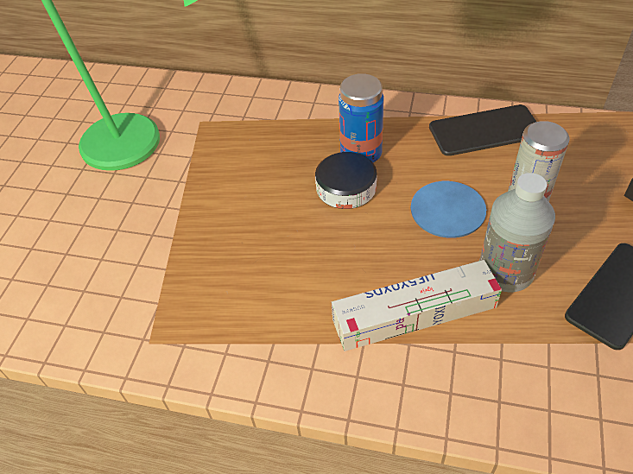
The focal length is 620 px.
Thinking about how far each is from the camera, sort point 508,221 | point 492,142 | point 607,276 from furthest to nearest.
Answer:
point 492,142 → point 607,276 → point 508,221

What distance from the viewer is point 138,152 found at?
3.060 feet

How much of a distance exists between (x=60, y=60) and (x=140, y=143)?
32.2 centimetres

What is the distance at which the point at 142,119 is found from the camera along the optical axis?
3.221 ft

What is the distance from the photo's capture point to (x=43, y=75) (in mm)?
1104

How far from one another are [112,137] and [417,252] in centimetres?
49.9

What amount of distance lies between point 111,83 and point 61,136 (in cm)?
14.5

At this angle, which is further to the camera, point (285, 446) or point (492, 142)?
point (285, 446)

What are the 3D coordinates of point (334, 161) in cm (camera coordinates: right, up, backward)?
(2.5, 10.6, -87.2)

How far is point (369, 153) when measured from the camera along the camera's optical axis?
2.917 ft

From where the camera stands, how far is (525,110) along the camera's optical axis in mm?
958

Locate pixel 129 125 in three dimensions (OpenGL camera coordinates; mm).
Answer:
(-292, 173, -974)

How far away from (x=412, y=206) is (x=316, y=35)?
0.642m

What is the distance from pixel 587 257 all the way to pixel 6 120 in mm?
911

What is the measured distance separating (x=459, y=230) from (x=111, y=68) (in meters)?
0.683

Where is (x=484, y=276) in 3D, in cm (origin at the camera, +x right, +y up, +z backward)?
(19.6, -4.6, -72.6)

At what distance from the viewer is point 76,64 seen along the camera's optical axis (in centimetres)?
86.9

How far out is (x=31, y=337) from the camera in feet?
2.481

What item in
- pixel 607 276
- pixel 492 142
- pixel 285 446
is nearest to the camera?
pixel 607 276

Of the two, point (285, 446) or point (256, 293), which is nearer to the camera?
point (256, 293)

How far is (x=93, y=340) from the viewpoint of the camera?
29.45 inches

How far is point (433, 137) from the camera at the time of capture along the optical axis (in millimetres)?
940
